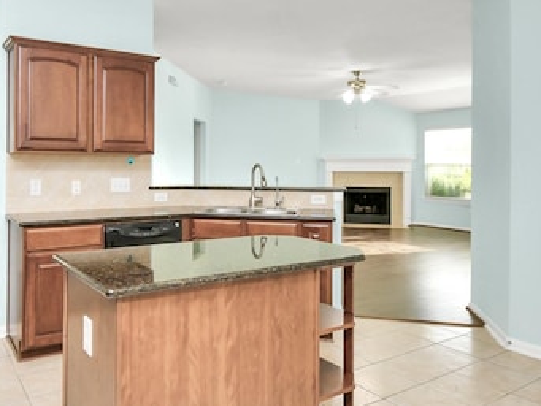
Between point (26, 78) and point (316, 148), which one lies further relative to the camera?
point (316, 148)

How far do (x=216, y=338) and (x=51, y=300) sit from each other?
6.34 feet

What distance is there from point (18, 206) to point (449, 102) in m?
8.38

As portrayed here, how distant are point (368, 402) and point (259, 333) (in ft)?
4.38

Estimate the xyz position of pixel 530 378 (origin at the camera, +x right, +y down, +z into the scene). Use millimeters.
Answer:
(1538, 1037, 3259)

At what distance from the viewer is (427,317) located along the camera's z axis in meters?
4.37

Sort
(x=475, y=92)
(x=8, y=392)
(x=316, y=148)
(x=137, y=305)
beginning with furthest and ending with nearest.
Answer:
(x=316, y=148) > (x=475, y=92) > (x=8, y=392) > (x=137, y=305)

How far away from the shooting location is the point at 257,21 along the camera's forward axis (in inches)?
190

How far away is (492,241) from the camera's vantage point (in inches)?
159

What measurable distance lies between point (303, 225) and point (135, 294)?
93.1 inches

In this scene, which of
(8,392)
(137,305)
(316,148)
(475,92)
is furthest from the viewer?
(316,148)

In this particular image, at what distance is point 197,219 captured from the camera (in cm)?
381

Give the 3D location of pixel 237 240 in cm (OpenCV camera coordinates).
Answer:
(-17, 17, 232)

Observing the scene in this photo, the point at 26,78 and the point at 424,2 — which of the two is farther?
the point at 424,2

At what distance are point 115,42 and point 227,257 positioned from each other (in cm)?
269

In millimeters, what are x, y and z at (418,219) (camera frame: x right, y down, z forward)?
(3013, 308, 10722)

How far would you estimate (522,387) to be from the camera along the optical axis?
311 centimetres

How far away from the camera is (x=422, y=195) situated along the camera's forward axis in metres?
10.6

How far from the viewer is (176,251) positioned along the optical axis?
1994mm

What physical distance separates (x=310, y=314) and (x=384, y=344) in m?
1.98

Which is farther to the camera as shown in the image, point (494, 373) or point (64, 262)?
point (494, 373)

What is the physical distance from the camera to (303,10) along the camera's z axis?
14.9 feet

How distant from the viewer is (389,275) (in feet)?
19.6
